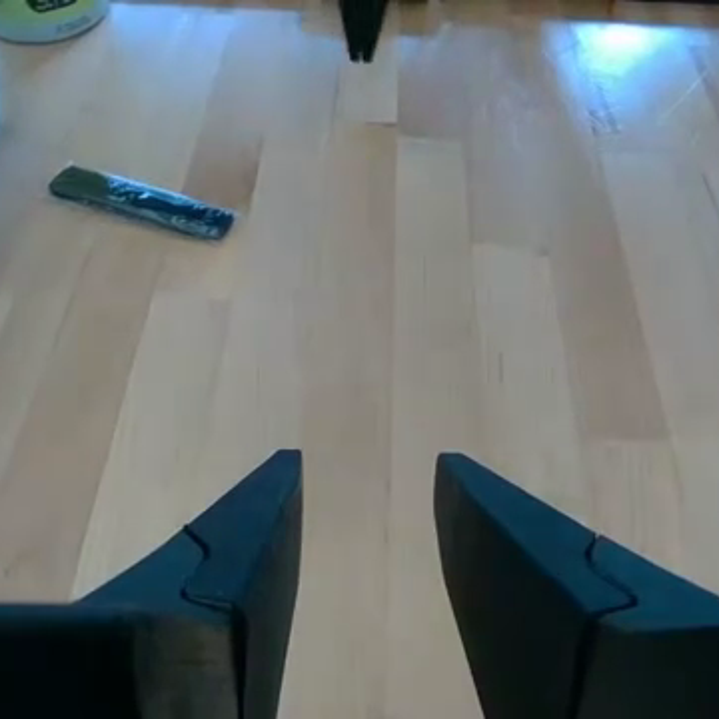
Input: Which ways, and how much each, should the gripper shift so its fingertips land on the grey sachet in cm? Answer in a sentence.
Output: I can touch the grey sachet with my fingertips by moving 12 centimetres to the left, 1 centimetre up and 33 centimetres forward.
